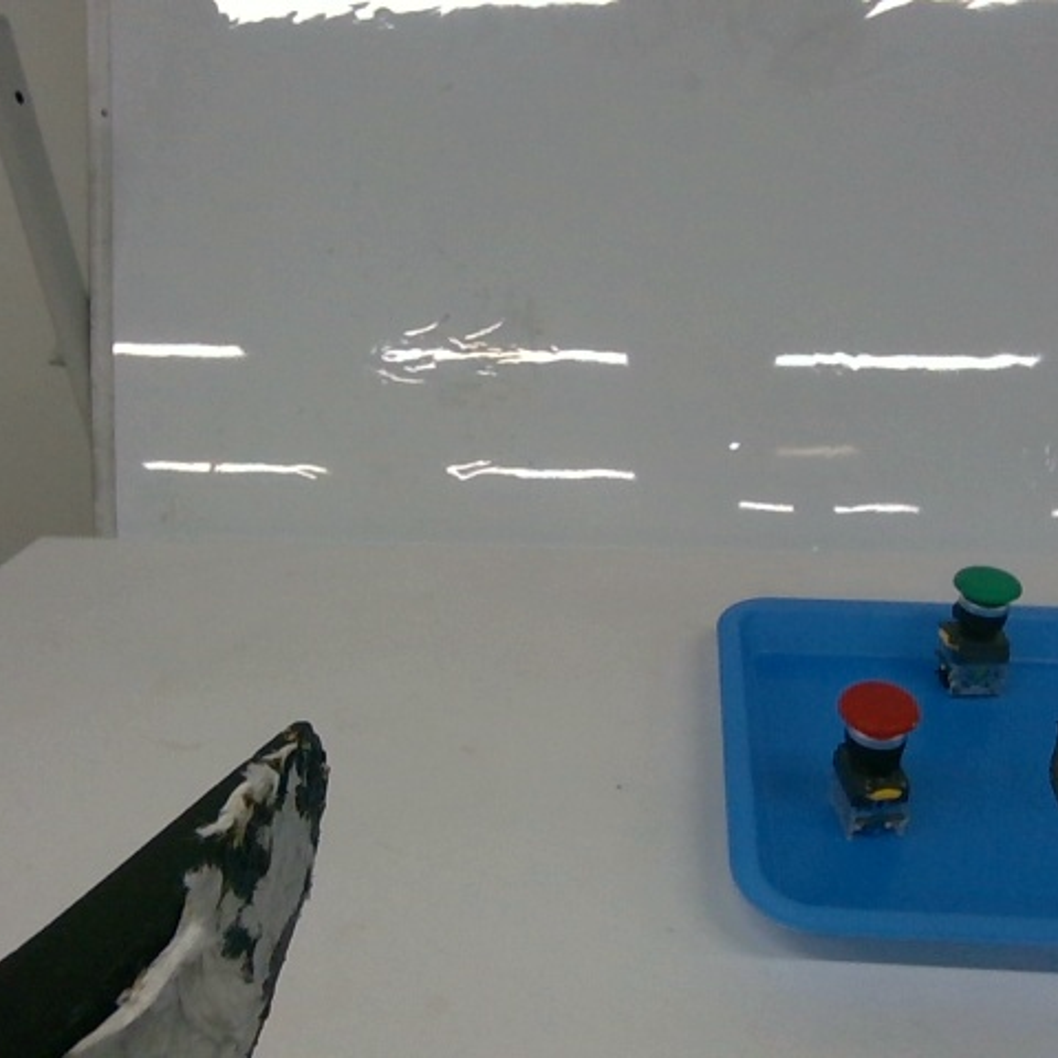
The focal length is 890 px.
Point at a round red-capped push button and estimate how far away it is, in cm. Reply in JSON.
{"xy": [876, 710], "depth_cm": 42.7}
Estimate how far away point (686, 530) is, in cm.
74.2
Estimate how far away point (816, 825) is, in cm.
46.0
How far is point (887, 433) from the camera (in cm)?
72.3
